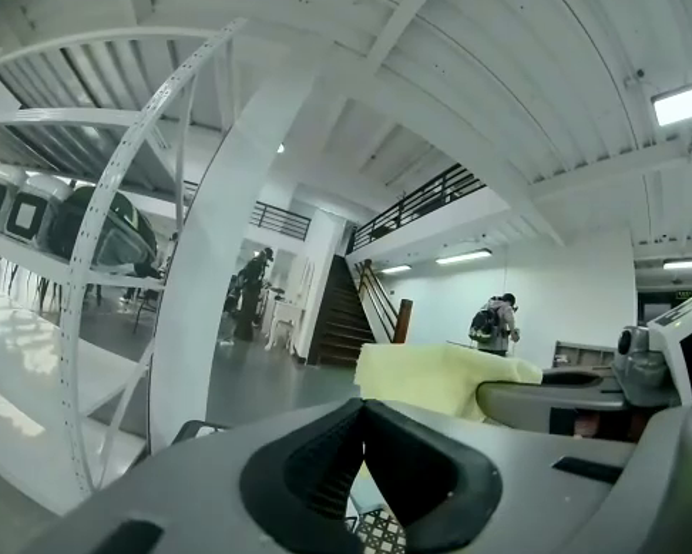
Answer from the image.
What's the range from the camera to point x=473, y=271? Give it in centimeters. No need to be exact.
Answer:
366
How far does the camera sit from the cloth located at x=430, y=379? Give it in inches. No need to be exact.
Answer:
6
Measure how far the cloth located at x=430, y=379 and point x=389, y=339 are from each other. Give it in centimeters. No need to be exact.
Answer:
381
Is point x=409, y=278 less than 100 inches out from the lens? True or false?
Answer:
false
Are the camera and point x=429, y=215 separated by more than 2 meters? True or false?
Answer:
true
